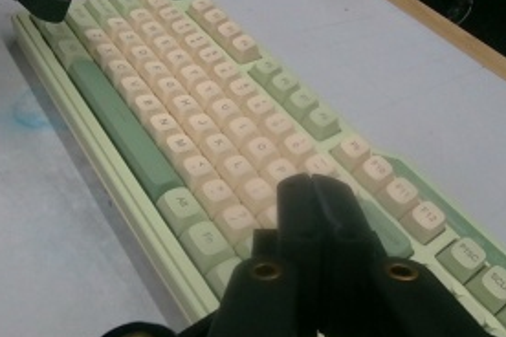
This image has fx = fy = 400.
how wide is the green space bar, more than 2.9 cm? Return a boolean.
False
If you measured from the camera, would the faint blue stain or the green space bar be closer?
Looks like the green space bar.
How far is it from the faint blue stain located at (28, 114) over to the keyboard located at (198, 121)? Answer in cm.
They're about 11.2 cm apart.
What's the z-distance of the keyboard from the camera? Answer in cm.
The keyboard sits about 23.0 cm away.
